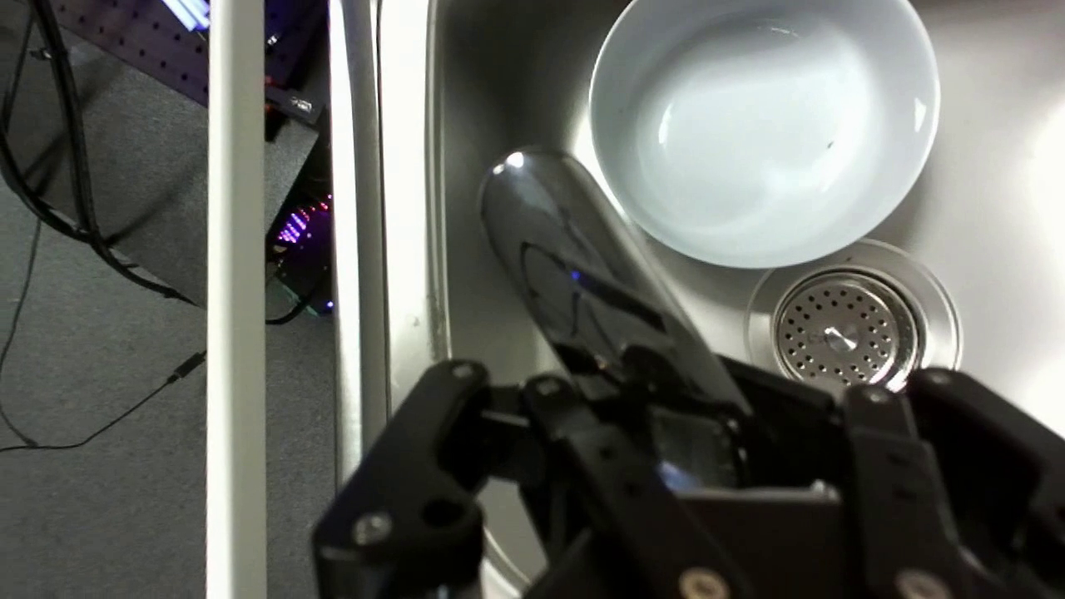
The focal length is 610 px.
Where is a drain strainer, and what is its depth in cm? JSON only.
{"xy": [844, 335], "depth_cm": 37.6}
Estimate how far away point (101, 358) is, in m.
1.487
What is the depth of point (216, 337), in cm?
22.5
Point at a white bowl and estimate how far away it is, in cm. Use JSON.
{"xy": [767, 96], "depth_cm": 38.3}
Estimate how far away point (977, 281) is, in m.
0.358
